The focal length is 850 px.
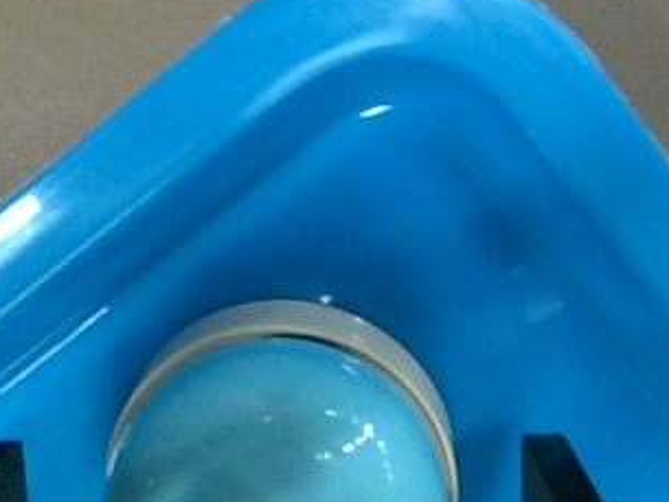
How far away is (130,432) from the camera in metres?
0.139

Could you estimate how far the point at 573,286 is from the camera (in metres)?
0.157

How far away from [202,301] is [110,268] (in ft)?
0.066

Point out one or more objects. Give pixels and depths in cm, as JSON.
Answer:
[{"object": "blue bell", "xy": [281, 461], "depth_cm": 12.8}]

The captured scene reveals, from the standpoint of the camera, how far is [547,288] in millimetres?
159

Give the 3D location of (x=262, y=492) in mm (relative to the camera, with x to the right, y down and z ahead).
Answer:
(-11, 35, 128)

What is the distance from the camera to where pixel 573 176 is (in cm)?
12.6

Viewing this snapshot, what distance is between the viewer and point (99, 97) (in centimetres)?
15.7

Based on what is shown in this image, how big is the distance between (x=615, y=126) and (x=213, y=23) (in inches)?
2.90

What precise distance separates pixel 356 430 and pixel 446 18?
0.205ft

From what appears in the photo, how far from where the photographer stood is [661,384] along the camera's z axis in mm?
159

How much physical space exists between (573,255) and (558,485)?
40mm

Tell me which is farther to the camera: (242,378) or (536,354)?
(536,354)

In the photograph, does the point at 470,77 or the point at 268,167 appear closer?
the point at 470,77

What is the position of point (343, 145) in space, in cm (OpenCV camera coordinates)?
(0.2, -1.9, 15.4)

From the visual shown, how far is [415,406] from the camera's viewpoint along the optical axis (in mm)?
142

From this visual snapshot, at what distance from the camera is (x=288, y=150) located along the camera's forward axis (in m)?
0.150
